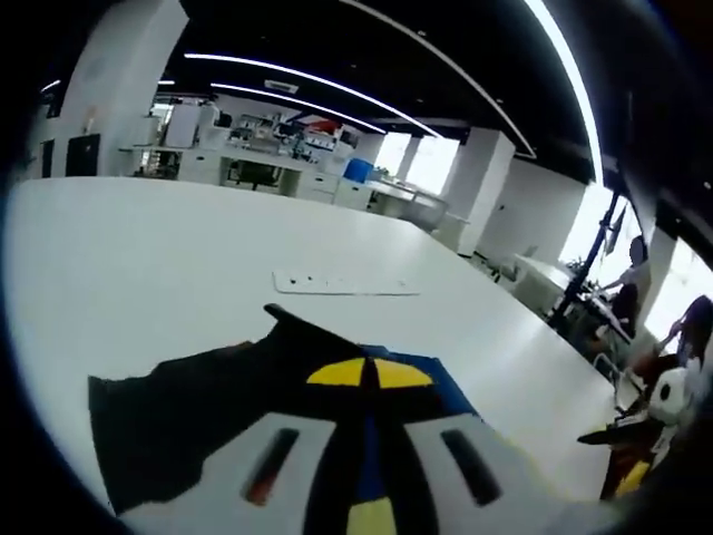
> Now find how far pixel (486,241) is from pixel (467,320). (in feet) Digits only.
16.5
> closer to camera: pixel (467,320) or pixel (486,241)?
pixel (467,320)
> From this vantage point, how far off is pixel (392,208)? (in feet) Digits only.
10.0
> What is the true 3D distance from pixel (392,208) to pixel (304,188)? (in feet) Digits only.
4.2
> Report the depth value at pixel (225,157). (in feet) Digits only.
5.9
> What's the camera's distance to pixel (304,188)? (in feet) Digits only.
7.1
